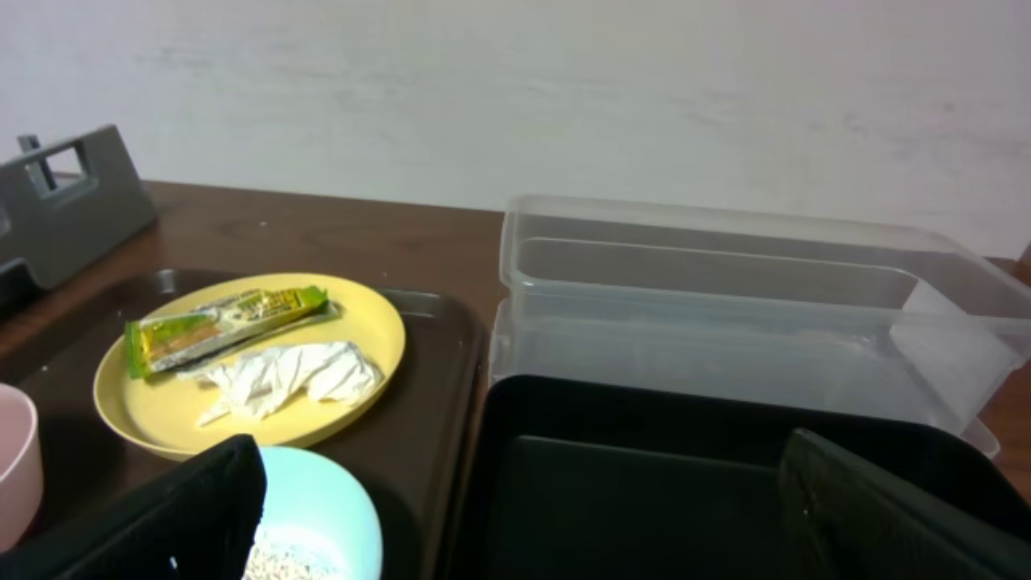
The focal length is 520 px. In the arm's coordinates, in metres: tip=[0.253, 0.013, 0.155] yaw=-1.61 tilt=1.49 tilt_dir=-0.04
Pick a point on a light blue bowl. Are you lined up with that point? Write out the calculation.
Light blue bowl: at (331, 508)
Where the gripper would land if lowered vertically: below the picture
Offset right in the picture ~ -0.076 m
Offset up in the picture ~ 0.088 m
Picture right, in the arm's axes = (cos(yaw), sin(yaw)) = (cos(-1.61), sin(-1.61)) = (-0.039, -0.999)
Picture up, in the arm's axes = (-sin(yaw), cos(yaw)) = (0.999, -0.039)
Move = offset right * picture right + offset up * picture up = -0.076 * (-0.039, -0.999) + 0.088 * (0.999, -0.039) = (0.091, 0.072) m
Goal = tip + move = (0.253, 0.013) + (0.091, 0.072) = (0.344, 0.085) m
Distance to move = sqrt(0.091**2 + 0.072**2) = 0.116 m
Lined up (within 0.02 m)? 0.116 >= 0.02, so no
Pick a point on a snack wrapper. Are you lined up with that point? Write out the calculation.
Snack wrapper: at (227, 327)
Where the gripper would land if lowered vertically: below the picture
Offset right in the picture ~ -0.196 m
Offset up in the picture ~ 0.240 m
Picture right, in the arm's axes = (cos(yaw), sin(yaw)) = (cos(-1.61), sin(-1.61)) = (-0.039, -0.999)
Picture up, in the arm's axes = (-sin(yaw), cos(yaw)) = (0.999, -0.039)
Move = offset right * picture right + offset up * picture up = -0.196 * (-0.039, -0.999) + 0.240 * (0.999, -0.039) = (0.247, 0.186) m
Goal = tip + move = (0.253, 0.013) + (0.247, 0.186) = (0.500, 0.199) m
Distance to move = sqrt(0.247**2 + 0.186**2) = 0.309 m
Lined up (within 0.02 m)? 0.309 >= 0.02, so no
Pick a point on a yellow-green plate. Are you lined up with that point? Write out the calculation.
Yellow-green plate: at (363, 324)
Where the gripper would land if lowered vertically: below the picture
Offset right in the picture ~ -0.106 m
Offset up in the picture ~ 0.262 m
Picture right, in the arm's axes = (cos(yaw), sin(yaw)) = (cos(-1.61), sin(-1.61)) = (-0.039, -0.999)
Picture up, in the arm's axes = (-sin(yaw), cos(yaw)) = (0.999, -0.039)
Move = offset right * picture right + offset up * picture up = -0.106 * (-0.039, -0.999) + 0.262 * (0.999, -0.039) = (0.266, 0.096) m
Goal = tip + move = (0.253, 0.013) + (0.266, 0.096) = (0.519, 0.109) m
Distance to move = sqrt(0.266**2 + 0.096**2) = 0.283 m
Lined up (within 0.02 m)? 0.283 >= 0.02, so no
